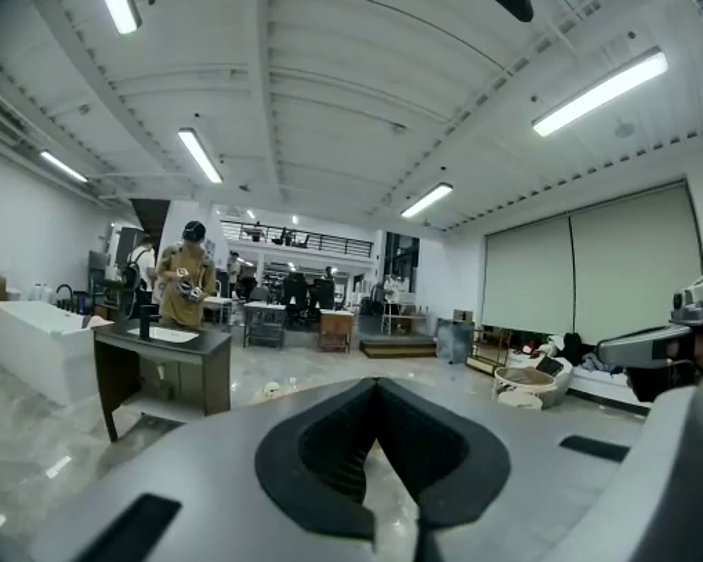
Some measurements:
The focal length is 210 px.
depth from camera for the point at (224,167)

Approx. 289.6 centimeters.

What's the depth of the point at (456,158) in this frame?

Approx. 215.9 centimeters.

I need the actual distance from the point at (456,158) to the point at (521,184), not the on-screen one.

Approx. 118.9 centimeters.

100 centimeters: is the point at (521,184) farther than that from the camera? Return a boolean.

True

